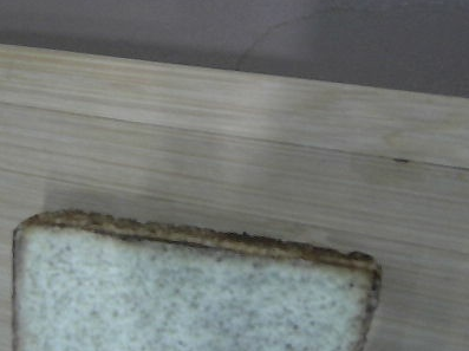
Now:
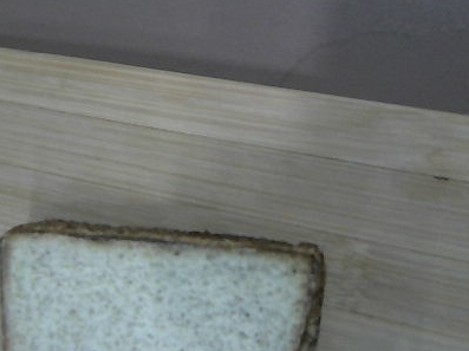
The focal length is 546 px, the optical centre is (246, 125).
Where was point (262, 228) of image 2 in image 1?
[218, 219]
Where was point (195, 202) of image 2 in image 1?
[148, 194]
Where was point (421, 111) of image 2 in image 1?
[379, 91]
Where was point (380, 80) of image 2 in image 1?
[339, 60]
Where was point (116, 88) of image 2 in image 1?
[63, 76]
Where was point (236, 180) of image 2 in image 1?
[190, 169]
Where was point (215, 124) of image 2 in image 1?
[166, 111]
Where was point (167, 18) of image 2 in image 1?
[117, 1]
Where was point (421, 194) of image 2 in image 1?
[380, 178]
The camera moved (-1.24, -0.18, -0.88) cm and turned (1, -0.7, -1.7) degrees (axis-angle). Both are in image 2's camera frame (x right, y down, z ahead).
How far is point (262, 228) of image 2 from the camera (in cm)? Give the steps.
Same point in image 1: (218, 219)
Lens distortion: small
Without the rotation = (218, 219) rotated by (-1, 0.7, 1.7) degrees = (222, 228)
Parallax in x = 222 - 262 = -40 px
Pixels from centre = 222 - 246 = -24 px
Depth = (focal length * move right - pixels from centre * move ahead) / parallax = (546 * (-1.24) - (-24) * (-0.88)) / (-40) = (-677.04 - 21.12) / (-40) = -698.16 / (-40) = 17.5 cm
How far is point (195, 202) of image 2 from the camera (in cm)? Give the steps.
Same point in image 1: (148, 194)
Lens distortion: small
Without the rotation = (148, 194) rotated by (-1, 0.7, 1.7) degrees = (153, 201)
Parallax in x = 153 - 195 = -42 px
Pixels from centre = 153 - 246 = -93 px
Depth = (focal length * move right - pixels from centre * move ahead) / parallax = (546 * (-1.24) - (-93) * (-0.88)) / (-42) = (-677.04 - 81.84) / (-42) = -758.88 / (-42) = 18.1 cm
